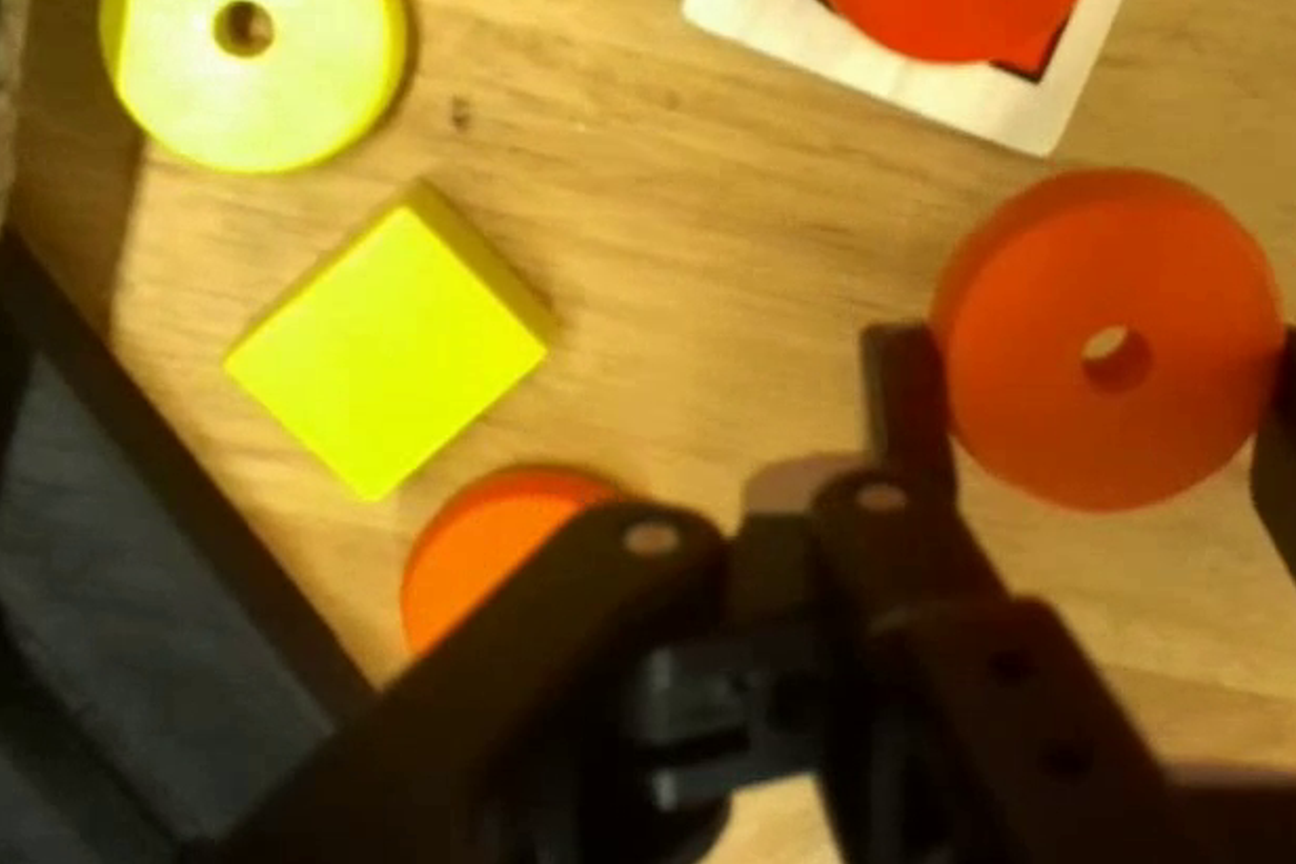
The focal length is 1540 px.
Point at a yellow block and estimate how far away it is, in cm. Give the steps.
Location: (405, 339)
Endpoints: (297, 438), (494, 255)
Span in the image = √((494 - 297)² + (438 - 255)²) = 269 px
Physical span ≈ 3.5 cm
Distance = focal length · physical span / span in the image = 1540 · 3.5 / 269 = 20.0 cm
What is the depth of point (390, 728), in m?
0.097
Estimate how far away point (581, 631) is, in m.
0.106
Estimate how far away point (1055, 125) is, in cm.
21.8
